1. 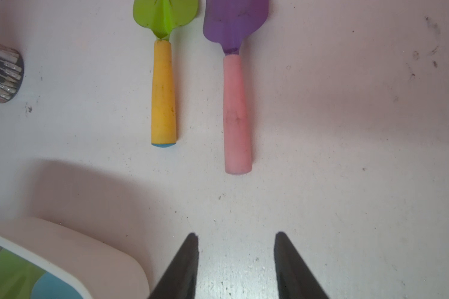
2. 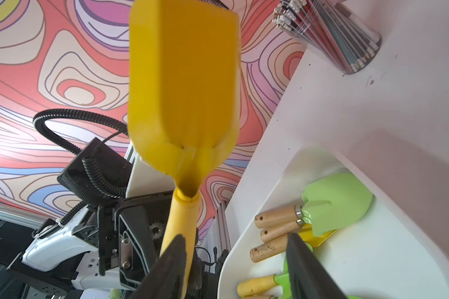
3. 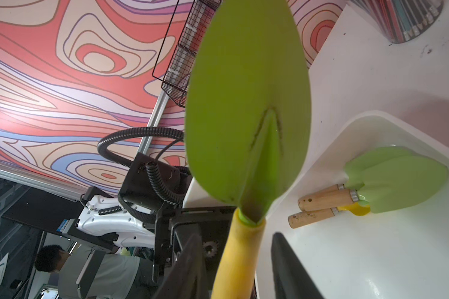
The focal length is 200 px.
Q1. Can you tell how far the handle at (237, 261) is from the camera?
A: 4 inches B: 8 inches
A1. A: 4 inches

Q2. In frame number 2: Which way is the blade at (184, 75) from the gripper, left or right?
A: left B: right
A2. A: left

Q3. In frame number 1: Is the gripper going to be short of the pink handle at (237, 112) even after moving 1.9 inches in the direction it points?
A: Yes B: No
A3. A: Yes

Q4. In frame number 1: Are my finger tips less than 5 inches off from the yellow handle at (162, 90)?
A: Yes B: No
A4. B: No

